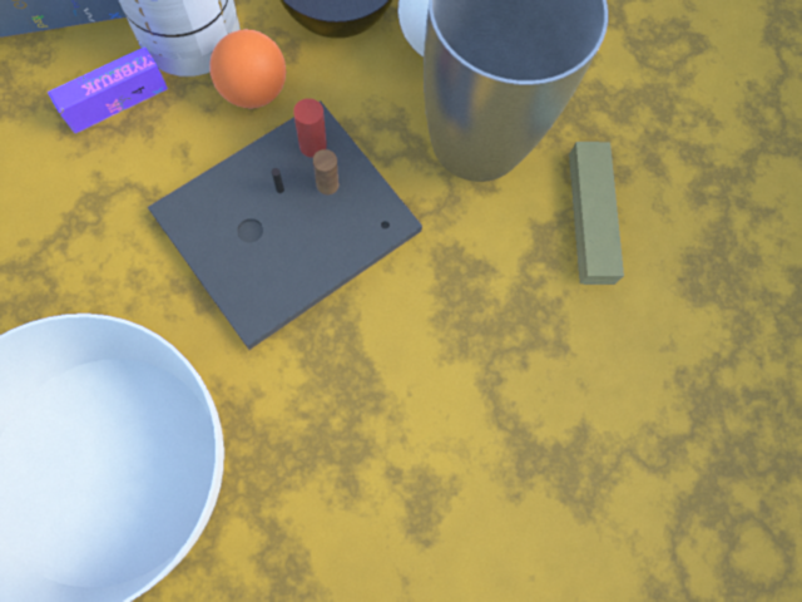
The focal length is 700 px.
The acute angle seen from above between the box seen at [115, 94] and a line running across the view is 32 deg.
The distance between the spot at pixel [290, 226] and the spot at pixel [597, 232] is 0.16 metres.
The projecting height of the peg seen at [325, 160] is 0.03 metres.
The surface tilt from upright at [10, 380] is 13 deg.
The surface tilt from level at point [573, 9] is 88 deg.
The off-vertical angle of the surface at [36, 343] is 8 deg.
